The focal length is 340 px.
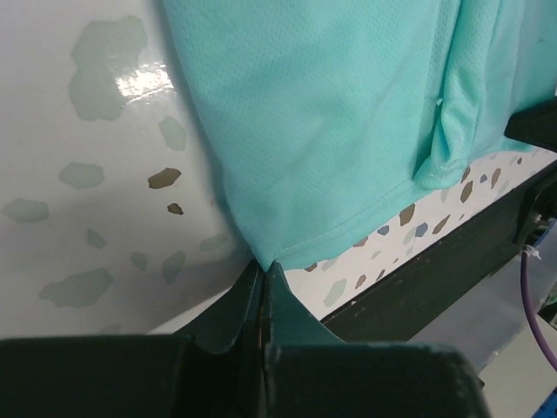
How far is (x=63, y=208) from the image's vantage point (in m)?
0.094

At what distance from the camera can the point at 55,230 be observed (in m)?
0.096

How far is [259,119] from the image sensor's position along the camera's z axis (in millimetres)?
109

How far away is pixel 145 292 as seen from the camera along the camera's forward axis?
124 mm

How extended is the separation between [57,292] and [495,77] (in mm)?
221

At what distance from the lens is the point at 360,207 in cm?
16.6

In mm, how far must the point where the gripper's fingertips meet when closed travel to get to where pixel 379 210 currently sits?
68

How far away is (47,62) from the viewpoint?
0.077 meters

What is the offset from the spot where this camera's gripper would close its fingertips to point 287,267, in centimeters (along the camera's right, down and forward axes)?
(1.0, 0.1, 0.8)

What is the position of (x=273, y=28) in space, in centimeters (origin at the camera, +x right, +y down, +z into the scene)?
(-0.3, -5.3, 9.7)

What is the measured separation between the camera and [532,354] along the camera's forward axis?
229.6 cm

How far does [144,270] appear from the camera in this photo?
119mm

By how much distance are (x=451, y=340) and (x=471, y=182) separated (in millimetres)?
263

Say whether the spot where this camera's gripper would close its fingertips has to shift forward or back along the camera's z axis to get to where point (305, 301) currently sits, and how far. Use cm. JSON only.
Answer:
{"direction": "forward", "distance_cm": 4.4}

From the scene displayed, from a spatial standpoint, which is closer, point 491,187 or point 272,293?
point 272,293

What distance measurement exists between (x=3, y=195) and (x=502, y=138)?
260 mm

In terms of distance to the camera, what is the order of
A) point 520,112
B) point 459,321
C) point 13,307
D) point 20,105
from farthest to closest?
1. point 459,321
2. point 520,112
3. point 13,307
4. point 20,105

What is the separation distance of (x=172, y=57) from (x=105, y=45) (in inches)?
0.65

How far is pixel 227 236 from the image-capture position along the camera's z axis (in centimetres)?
13.4

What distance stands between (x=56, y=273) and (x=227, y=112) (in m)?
0.071

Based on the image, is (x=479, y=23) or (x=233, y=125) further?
(x=479, y=23)

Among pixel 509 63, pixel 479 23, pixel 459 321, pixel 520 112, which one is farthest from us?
pixel 459 321

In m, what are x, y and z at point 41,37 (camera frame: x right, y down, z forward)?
(-0.054, -0.039, 0.074)

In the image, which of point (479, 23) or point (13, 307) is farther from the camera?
point (479, 23)

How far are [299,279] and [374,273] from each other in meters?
0.070

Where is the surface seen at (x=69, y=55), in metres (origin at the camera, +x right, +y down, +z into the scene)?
(-0.050, -0.037, 0.079)

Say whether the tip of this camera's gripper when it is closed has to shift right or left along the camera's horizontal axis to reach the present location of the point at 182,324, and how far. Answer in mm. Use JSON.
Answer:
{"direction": "left", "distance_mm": 35}
